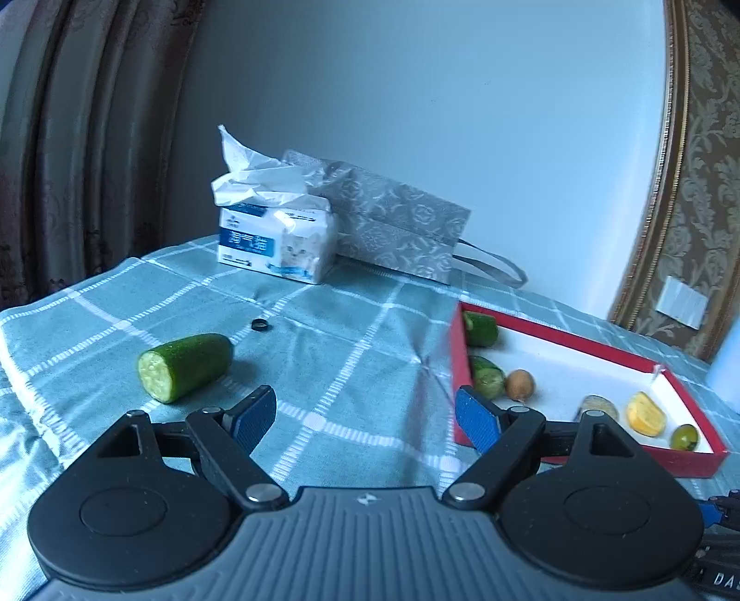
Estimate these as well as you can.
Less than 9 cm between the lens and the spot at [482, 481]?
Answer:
Yep.
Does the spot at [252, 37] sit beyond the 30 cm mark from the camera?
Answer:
Yep.
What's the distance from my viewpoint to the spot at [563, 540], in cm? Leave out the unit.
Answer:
4.3
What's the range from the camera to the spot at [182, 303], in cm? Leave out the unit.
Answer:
28.9
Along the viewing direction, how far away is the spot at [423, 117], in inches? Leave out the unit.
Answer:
27.3
